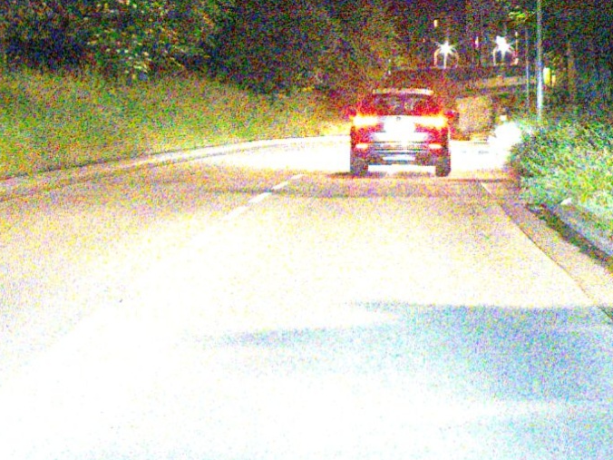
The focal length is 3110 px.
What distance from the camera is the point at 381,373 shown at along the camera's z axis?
16243mm

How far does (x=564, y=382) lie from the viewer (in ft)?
52.8

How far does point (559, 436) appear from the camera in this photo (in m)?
13.5

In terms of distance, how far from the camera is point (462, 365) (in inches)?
666

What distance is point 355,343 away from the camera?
1810 centimetres

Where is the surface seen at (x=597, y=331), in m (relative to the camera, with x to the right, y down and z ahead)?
(1.81, 0.63, 19.32)

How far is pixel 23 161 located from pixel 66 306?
24.4m

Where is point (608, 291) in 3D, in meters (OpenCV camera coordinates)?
(2.24, 0.46, 23.03)

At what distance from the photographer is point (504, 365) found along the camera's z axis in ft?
55.6

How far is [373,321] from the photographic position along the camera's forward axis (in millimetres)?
19565

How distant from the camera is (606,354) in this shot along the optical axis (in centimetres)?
1770

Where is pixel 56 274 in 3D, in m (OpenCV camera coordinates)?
(-1.91, 0.34, 23.89)

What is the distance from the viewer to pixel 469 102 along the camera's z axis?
181 ft
